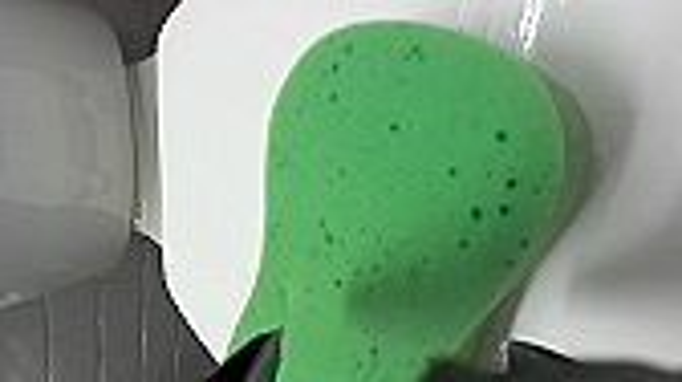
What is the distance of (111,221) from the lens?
36.1 centimetres

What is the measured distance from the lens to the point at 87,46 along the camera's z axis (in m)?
0.319

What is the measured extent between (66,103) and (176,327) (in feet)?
2.095

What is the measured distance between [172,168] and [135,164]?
91 mm

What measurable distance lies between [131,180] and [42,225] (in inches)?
3.33

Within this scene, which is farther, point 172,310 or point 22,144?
point 172,310

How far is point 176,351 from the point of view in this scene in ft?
2.729

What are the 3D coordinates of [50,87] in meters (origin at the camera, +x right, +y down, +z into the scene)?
(-0.245, -0.093, 0.307)

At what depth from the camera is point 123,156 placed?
13.88 inches

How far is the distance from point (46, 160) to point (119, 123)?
0.224ft

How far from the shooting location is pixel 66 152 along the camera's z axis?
323 millimetres

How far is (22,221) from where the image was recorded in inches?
12.42

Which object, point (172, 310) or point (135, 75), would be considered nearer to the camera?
point (135, 75)

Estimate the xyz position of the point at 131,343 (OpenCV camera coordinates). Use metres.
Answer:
(-0.414, 0.310, 0.733)

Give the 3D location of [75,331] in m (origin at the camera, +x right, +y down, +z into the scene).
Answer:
(-0.461, 0.247, 0.634)

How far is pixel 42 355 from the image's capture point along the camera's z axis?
60.5 centimetres

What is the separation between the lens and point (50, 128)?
312mm

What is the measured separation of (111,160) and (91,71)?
83 millimetres

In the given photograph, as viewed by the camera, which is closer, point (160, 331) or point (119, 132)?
point (119, 132)

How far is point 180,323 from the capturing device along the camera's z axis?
0.821m

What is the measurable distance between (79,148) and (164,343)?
62.0 centimetres
